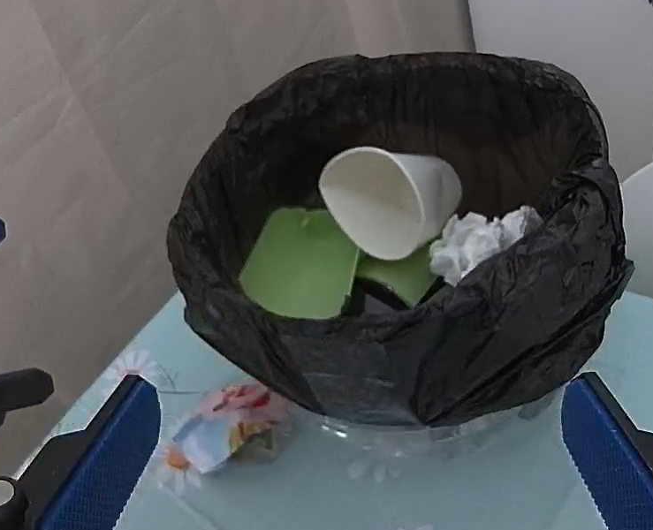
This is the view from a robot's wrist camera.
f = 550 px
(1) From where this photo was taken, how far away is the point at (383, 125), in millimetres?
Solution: 400 millimetres
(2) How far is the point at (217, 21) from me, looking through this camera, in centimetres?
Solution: 71.6 centimetres
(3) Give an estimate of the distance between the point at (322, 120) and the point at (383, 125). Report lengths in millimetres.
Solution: 48 millimetres
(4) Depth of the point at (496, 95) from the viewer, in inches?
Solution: 13.4 inches
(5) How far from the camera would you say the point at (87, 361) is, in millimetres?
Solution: 708 millimetres
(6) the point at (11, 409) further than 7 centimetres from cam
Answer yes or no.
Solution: yes
